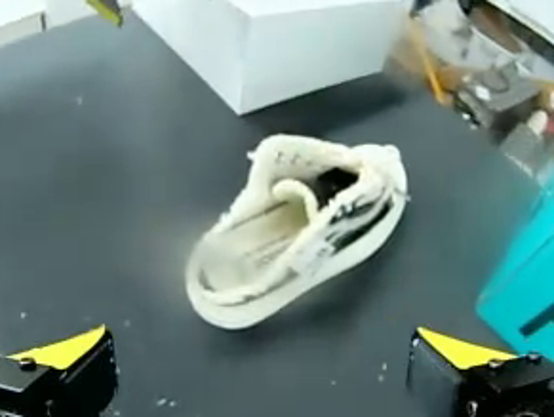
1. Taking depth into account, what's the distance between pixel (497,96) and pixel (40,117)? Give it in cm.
Just about 173.9 cm.
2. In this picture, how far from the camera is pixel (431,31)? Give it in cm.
That's 225.9 cm.
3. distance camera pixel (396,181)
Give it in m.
Roughly 0.388 m from the viewpoint.
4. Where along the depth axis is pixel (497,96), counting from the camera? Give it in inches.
Roughly 61.1 in from the viewpoint.
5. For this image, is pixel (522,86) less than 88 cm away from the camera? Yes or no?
no
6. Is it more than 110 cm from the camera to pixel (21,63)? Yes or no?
no
